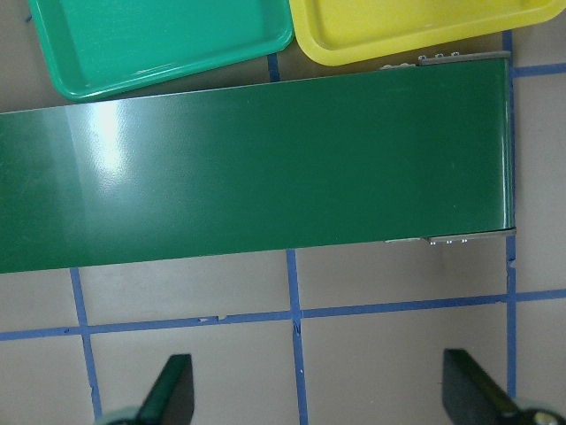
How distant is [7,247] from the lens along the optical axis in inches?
15.28

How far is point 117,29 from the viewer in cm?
42.2

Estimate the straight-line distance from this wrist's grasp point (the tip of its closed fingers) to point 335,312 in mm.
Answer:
310

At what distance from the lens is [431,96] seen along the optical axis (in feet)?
1.175

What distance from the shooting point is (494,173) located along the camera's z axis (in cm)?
36.6

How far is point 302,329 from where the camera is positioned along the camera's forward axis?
1.533 ft

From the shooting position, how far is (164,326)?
0.473 metres

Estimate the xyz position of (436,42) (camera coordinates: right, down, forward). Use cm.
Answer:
(14.4, -16.1, 38.9)

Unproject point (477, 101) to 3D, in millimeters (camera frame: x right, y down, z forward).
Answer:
(167, -97, 357)

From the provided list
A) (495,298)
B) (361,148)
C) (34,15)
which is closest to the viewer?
(361,148)

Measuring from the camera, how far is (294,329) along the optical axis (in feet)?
1.533

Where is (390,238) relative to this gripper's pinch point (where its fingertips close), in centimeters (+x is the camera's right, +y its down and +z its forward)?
(8.4, -3.4, 21.5)

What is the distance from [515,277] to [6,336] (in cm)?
58.6

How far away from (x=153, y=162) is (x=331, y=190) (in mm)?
163

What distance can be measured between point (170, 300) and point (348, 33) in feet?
1.132

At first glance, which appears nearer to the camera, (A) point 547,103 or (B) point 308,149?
(B) point 308,149

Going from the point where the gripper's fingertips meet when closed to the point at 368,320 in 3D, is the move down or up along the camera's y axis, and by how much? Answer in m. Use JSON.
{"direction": "down", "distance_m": 0.063}

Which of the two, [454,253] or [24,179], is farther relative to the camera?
[454,253]

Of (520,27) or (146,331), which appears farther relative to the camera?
(146,331)

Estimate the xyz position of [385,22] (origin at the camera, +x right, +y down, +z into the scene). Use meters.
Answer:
(0.100, -0.190, 0.411)

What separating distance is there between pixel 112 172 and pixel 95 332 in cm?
21.2

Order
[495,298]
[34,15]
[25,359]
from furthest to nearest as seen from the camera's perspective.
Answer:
1. [25,359]
2. [495,298]
3. [34,15]

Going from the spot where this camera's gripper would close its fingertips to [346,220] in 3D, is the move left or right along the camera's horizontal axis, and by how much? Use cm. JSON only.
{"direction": "right", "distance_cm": 4.4}

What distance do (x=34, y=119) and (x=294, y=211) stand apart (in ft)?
0.823

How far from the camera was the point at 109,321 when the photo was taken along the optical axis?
475 mm

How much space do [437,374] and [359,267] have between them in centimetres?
15.5

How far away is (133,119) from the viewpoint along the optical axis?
0.370 meters
